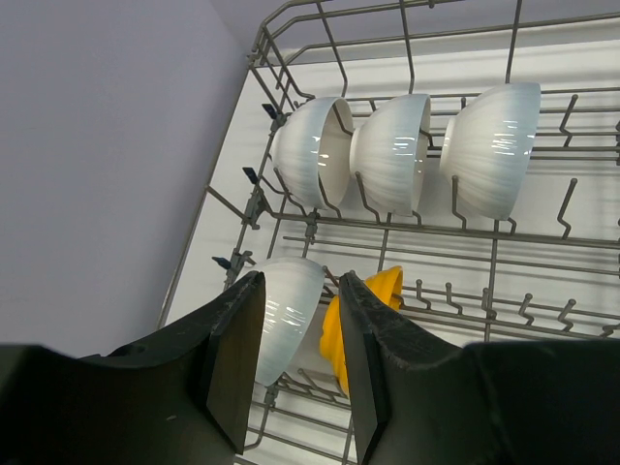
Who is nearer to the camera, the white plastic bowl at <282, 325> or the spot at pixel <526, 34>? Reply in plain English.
Between the white plastic bowl at <282, 325> and the spot at pixel <526, 34>, the one closer to the camera is the white plastic bowl at <282, 325>.
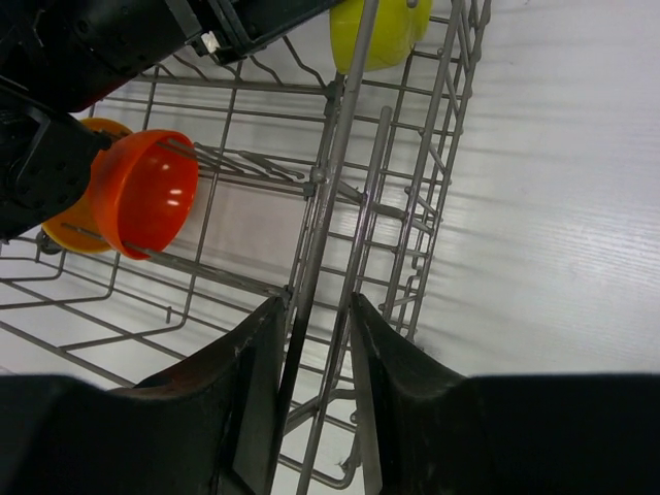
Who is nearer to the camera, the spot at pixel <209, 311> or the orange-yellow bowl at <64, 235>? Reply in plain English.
Between the spot at pixel <209, 311> and the orange-yellow bowl at <64, 235>, the one closer to the camera is the orange-yellow bowl at <64, 235>.
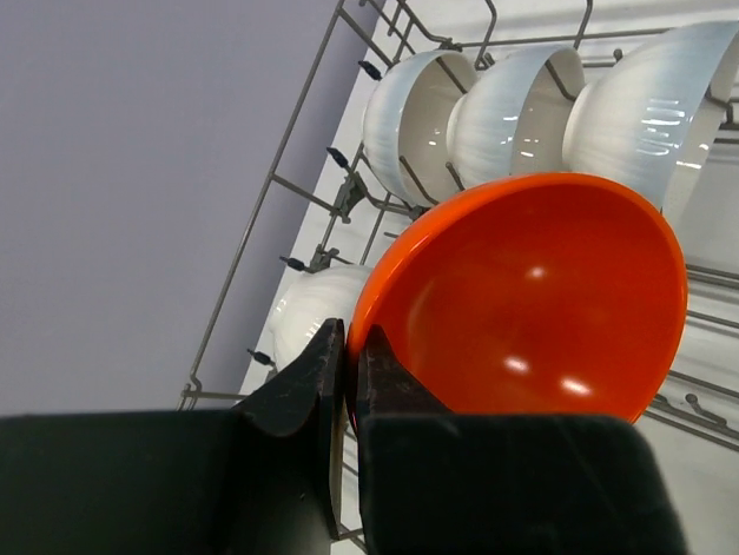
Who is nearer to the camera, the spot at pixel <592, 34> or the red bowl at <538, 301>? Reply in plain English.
Between the spot at pixel <592, 34> and the red bowl at <538, 301>, the one closer to the camera is the red bowl at <538, 301>.
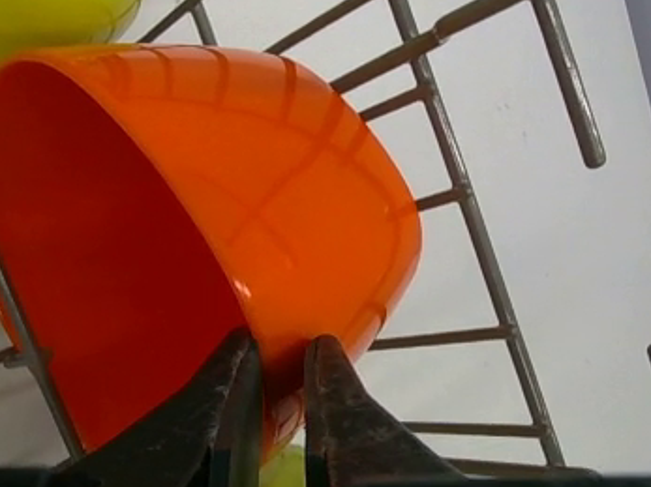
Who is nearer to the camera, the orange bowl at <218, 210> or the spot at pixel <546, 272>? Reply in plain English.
Between the orange bowl at <218, 210> and the spot at pixel <546, 272>, the one closer to the camera is the orange bowl at <218, 210>.
